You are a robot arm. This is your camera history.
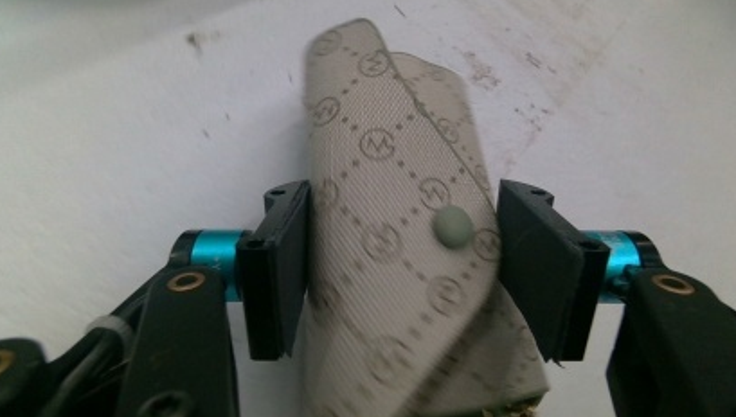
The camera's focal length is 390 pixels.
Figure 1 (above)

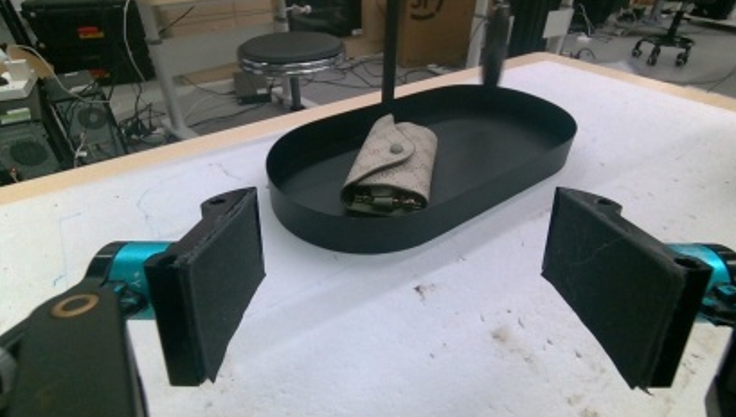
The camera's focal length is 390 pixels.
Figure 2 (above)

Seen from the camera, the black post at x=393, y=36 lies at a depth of 34 cm.
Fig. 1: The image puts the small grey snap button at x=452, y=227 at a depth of 9 cm.
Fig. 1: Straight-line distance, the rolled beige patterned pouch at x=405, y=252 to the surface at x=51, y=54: 14 cm.
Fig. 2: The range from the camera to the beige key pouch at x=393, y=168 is 29 cm.
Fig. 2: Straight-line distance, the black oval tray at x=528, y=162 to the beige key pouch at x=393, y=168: 11 cm.
